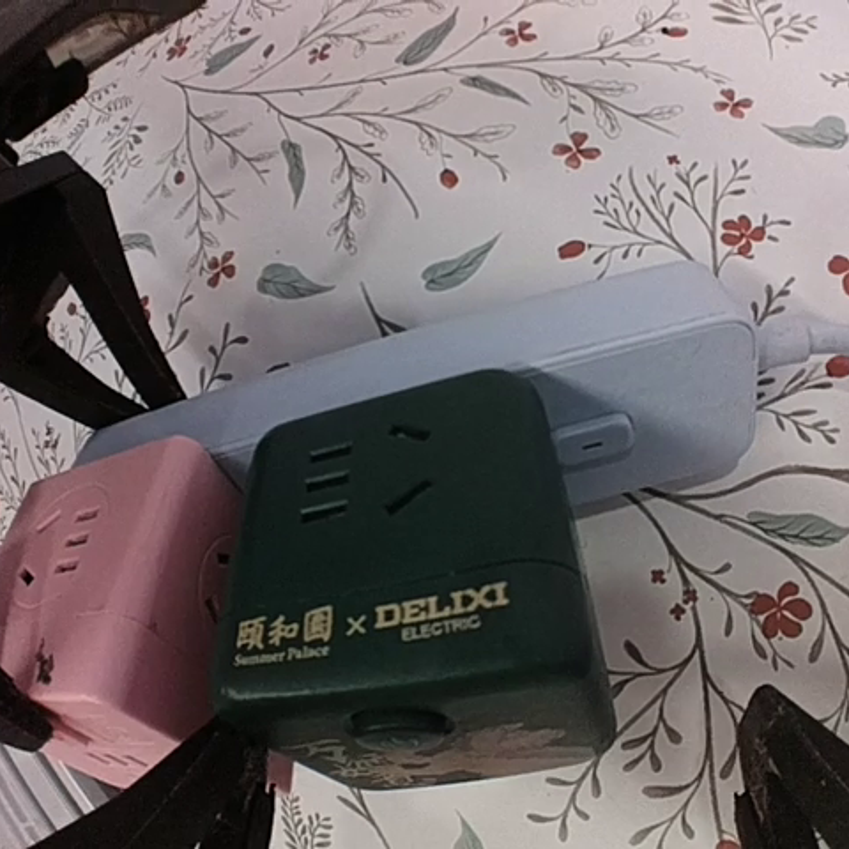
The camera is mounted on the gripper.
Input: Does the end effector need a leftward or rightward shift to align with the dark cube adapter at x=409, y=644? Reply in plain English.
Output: Going by the photo, left.
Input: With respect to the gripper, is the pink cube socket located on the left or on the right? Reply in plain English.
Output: I'm going with left.
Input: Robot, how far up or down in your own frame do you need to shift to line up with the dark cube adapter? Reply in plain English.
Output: Estimate: 1.3 inches up.
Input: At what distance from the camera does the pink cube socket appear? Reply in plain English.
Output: Its depth is about 3.2 inches.
